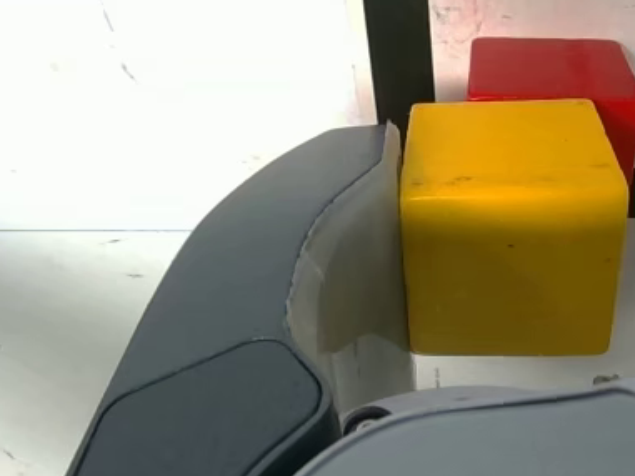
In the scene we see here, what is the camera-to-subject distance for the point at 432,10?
17.3cm

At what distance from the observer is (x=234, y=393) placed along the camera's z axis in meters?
0.072

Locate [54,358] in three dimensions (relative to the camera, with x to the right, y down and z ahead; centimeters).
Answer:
(-11.3, 5.2, 30.0)

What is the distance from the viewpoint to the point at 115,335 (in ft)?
0.924

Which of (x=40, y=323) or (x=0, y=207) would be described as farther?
(x=40, y=323)

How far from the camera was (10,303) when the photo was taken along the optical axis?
0.284 meters

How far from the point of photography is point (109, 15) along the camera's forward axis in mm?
197

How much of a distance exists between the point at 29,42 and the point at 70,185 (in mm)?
52

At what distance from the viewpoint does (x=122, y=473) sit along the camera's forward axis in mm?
67

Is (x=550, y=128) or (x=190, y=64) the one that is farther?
(x=190, y=64)

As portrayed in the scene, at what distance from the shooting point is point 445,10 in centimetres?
17.2

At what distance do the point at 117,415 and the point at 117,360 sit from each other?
23.0 cm

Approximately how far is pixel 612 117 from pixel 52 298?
0.226m

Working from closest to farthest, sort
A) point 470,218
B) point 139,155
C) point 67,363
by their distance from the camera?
point 470,218
point 139,155
point 67,363

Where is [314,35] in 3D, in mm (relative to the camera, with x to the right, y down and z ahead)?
(-1, -58, 185)

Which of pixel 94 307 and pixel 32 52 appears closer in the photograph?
pixel 32 52

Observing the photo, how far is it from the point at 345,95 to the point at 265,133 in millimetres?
30

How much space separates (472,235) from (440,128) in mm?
27

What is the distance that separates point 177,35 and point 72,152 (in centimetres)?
6.2

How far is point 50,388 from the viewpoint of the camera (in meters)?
0.313

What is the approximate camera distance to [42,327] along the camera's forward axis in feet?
0.947

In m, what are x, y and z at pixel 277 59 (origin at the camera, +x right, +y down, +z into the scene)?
(-0.012, -0.053, 0.192)

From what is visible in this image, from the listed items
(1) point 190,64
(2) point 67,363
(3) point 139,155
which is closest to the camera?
(1) point 190,64
